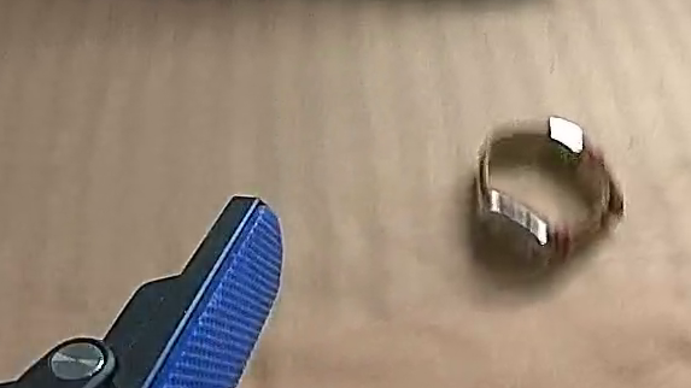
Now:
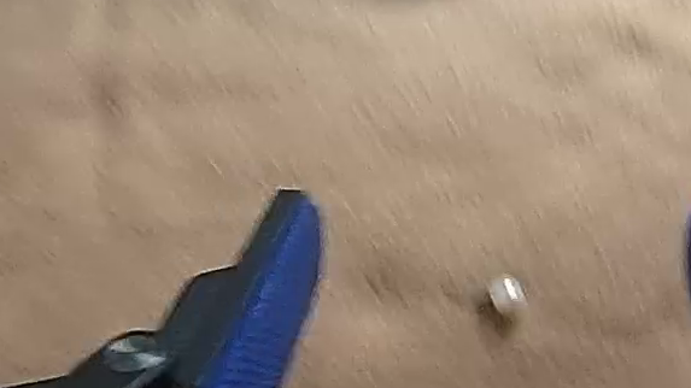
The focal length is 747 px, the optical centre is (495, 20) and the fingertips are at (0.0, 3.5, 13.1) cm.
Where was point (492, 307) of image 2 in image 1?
out of view
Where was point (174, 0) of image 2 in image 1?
[313, 292]
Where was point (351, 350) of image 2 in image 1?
out of view
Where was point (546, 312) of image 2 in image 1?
out of view
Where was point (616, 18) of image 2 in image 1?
[674, 326]
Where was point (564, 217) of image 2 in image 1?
out of view
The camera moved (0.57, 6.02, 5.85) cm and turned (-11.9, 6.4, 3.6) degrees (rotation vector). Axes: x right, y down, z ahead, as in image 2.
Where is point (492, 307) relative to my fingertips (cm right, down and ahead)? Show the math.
Match in image 1: out of view, so can't triangulate
Depth by eye ≈ 18.6 cm
Right of the camera ≈ -0.1 cm
Down from the camera ≈ 7.6 cm
From the fingertips = (right, down, depth) - fingertips = (-0.1, 7.6, 18.6) - (0.0, 3.5, 13.1) = (-0.1, 4.1, 5.5) cm
If I closed now, would that point be between the fingertips? no
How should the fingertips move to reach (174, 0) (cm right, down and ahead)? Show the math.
Match in image 1: (313, 292)
Lens distortion: too large to triangulate
Depth by eye ≈ 22.0 cm
Right of the camera ≈ -10.1 cm
Down from the camera ≈ -0.6 cm
From the fingertips = (right, down, depth) - fingertips = (-10.1, -0.6, 22.0) - (0.0, 3.5, 13.1) = (-10.1, -4.1, 8.9) cm
If I closed now, would that point be between the fingertips? no
